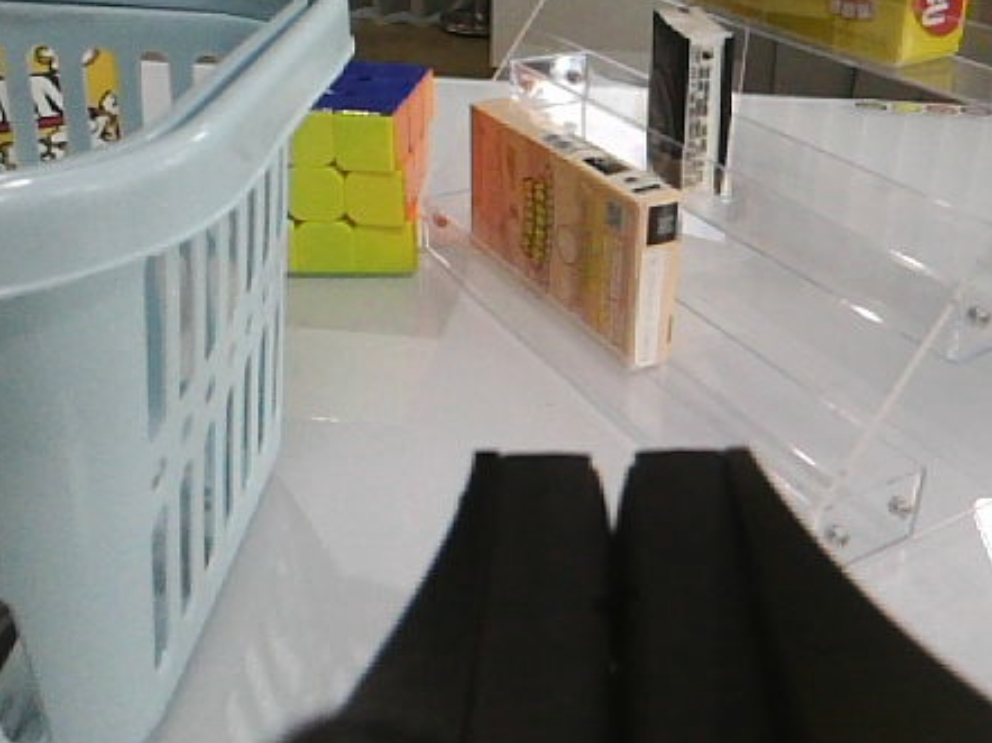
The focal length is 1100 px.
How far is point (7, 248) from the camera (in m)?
0.194
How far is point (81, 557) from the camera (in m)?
0.255
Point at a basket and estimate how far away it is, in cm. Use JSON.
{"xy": [84, 304], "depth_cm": 22.2}
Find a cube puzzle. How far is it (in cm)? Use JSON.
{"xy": [362, 142], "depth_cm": 54.0}
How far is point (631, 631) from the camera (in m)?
0.086
